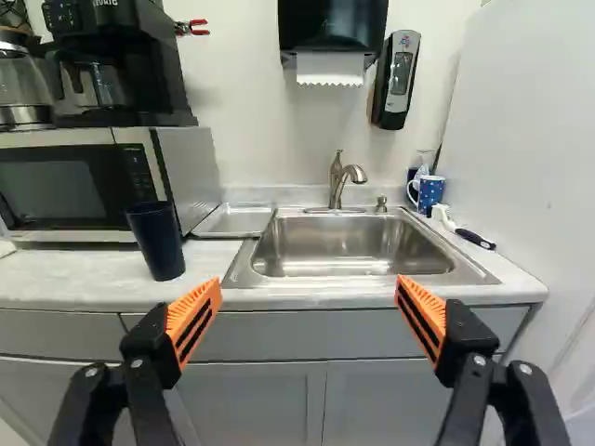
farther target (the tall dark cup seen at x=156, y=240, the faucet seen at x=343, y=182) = faucet
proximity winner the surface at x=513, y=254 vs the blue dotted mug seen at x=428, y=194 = surface at x=513, y=254
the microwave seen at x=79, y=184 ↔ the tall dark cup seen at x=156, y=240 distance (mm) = 301
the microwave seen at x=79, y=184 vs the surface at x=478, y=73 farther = surface at x=478, y=73
